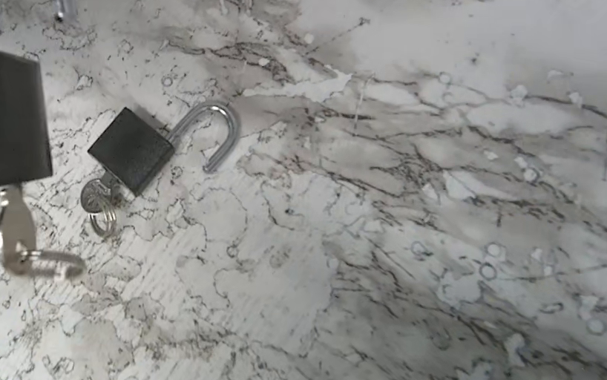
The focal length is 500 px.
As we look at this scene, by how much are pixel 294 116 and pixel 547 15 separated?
112 millimetres

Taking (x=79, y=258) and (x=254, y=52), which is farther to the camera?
(x=254, y=52)

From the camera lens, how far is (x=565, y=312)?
0.219m

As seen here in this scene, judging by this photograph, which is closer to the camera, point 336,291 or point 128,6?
point 336,291

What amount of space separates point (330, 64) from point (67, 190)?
137 millimetres

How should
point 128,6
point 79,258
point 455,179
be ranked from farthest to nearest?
point 128,6 > point 455,179 > point 79,258

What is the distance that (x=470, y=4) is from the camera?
0.258m

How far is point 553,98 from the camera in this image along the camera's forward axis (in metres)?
0.244

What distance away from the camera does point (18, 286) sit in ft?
0.680

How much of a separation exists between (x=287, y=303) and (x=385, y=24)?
0.426 feet

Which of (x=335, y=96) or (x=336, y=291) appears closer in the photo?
(x=336, y=291)

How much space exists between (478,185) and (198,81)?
0.407 ft

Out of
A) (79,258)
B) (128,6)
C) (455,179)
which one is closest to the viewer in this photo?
(79,258)

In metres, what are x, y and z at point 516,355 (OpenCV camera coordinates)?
(0.066, 0.052, 0.213)

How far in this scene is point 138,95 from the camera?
9.41 inches

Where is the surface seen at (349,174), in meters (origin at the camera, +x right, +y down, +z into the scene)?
(0.016, -0.007, 0.231)

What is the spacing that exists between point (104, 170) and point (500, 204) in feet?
0.539

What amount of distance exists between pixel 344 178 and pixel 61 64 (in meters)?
0.155

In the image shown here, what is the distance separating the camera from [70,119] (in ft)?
0.768

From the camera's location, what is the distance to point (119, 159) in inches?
8.50

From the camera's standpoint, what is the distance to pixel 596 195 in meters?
0.232

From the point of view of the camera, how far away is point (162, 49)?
0.248 meters

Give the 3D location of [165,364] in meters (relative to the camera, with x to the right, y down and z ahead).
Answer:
(-0.056, 0.067, 0.203)
